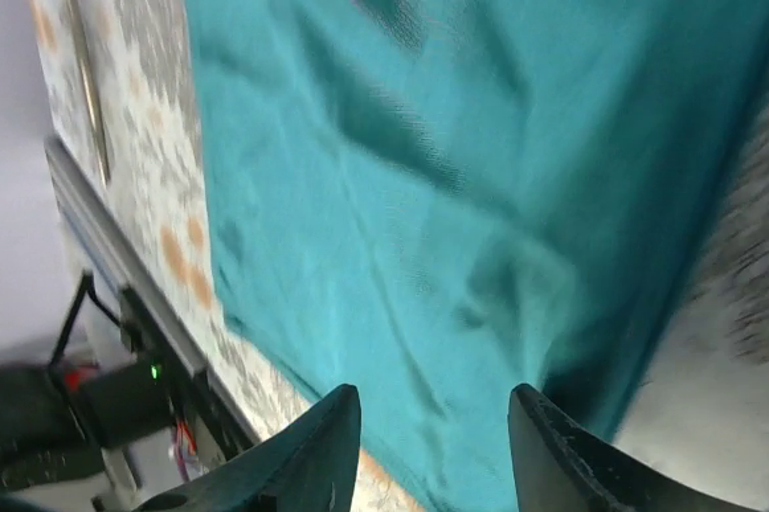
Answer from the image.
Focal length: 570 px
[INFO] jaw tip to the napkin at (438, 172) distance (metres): 0.06
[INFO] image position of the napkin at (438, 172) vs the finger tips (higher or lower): higher
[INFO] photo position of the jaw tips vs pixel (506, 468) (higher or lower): higher
